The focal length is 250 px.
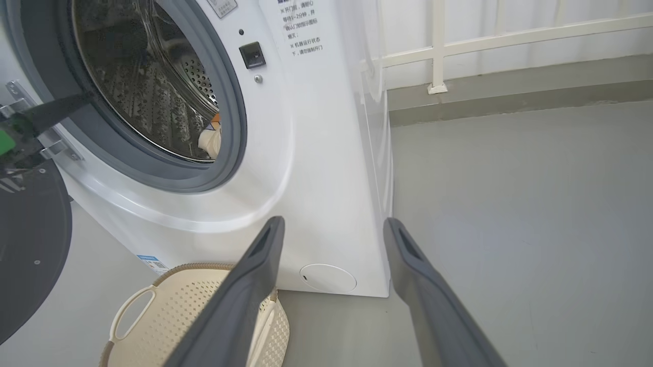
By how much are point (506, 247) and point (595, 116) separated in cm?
64.8

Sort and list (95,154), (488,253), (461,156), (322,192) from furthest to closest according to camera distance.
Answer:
(461,156) → (488,253) → (95,154) → (322,192)

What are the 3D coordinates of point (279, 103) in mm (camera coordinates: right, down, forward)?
(-51, -89, 271)

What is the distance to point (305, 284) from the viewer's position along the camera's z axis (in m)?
0.48

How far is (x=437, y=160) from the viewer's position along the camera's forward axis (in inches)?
30.40

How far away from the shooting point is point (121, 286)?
2.261 feet

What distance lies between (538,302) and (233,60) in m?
0.58

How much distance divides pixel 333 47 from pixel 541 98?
0.97m

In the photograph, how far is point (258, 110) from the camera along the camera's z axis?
285 millimetres

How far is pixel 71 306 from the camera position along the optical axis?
2.225 ft

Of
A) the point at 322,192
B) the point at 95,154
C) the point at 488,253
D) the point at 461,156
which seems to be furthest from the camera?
the point at 461,156

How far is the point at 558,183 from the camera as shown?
588 mm

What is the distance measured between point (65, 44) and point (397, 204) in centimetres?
71.3

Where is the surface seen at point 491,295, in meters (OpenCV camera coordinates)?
(0.293, 0.197, 0.437)

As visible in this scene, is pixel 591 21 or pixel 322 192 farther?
pixel 591 21

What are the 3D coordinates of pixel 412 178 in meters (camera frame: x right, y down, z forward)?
(0.254, -0.020, 0.737)

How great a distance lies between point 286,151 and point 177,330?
47.6cm

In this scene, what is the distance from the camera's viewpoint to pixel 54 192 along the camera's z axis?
0.38 meters

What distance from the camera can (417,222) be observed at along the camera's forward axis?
0.61 metres

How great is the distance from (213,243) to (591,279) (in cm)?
67.1

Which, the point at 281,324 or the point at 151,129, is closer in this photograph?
the point at 281,324

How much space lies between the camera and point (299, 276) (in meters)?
0.47

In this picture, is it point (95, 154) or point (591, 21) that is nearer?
point (95, 154)
